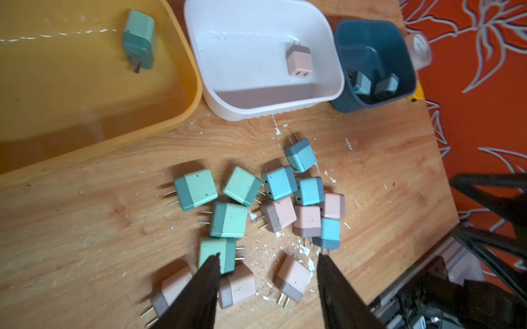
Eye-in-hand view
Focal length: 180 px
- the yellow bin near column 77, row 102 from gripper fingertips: 27.3 cm
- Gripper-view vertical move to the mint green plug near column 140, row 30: up
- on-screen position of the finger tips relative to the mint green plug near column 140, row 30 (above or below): below
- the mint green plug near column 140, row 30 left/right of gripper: left
